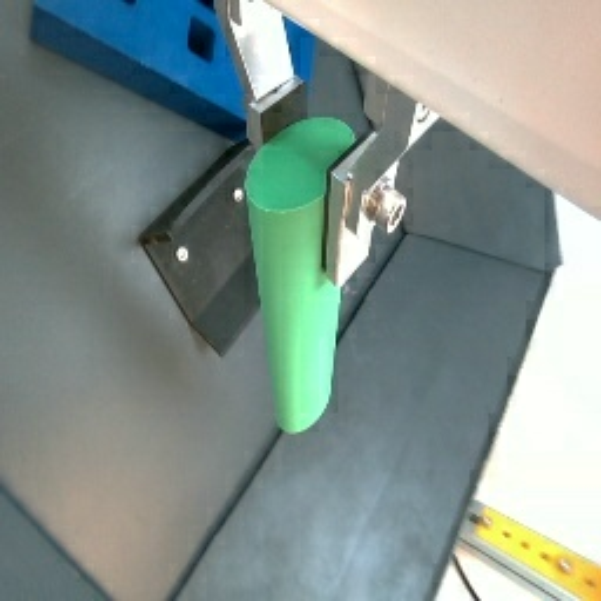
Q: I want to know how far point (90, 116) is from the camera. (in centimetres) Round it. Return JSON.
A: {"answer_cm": 30}
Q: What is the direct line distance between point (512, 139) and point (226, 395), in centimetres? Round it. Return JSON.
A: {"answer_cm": 35}
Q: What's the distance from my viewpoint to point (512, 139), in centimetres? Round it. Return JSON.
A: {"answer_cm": 7}
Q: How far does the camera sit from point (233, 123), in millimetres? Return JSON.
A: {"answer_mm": 342}
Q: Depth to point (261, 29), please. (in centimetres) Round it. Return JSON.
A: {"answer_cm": 12}
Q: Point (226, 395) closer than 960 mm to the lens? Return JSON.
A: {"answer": true}
